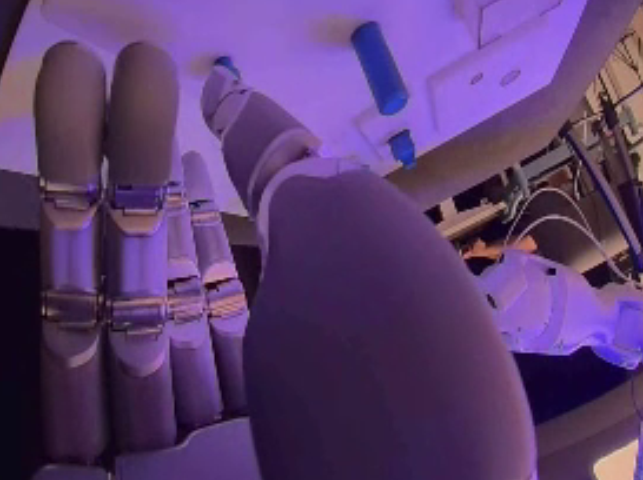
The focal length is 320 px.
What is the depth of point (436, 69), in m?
0.213
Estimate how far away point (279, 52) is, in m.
0.159
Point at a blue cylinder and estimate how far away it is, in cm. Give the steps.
Pixel: (368, 43)
Edges: (362, 24), (397, 111)
Size in the image = √((397 - 362)² + (111 - 24)²) = 94 px
Actual size ≈ 4.2 cm
Depth = focal length · actual size / size in the image = 320 · 4.2 / 94 = 14.3 cm
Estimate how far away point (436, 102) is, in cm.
25.2
